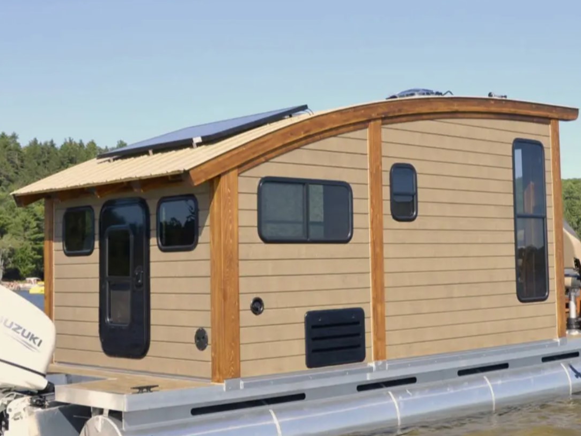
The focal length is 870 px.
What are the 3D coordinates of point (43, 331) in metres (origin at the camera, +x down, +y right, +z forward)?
(1.15, -2.49, 9.11)

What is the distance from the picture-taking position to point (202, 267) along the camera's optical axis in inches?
360

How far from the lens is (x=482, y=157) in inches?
446

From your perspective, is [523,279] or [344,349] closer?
[344,349]

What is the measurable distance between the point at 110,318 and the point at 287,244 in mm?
2525

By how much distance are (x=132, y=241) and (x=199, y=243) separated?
1.23 meters

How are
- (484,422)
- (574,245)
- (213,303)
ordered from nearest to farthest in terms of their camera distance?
(213,303) < (484,422) < (574,245)

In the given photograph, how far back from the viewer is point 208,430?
8.59 meters

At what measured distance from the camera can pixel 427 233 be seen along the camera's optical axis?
10666 millimetres

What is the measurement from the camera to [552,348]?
11.8 m

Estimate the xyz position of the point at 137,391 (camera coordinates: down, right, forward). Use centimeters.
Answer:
(163, -144, 838)

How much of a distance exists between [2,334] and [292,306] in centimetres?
290

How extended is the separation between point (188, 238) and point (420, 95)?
365 centimetres

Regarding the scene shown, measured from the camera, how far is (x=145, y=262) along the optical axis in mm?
9889

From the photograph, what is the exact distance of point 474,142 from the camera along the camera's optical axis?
1124 cm

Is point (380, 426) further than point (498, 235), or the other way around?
point (498, 235)

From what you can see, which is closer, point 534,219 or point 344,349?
point 344,349

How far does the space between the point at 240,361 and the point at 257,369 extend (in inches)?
10.3

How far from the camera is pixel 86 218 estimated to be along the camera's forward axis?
36.0ft

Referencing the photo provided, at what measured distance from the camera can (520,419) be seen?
10.7 meters

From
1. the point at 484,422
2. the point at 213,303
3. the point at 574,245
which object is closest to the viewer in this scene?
the point at 213,303

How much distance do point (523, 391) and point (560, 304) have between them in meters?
1.66

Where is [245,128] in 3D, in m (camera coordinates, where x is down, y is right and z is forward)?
(-1.01, -0.50, 9.88)
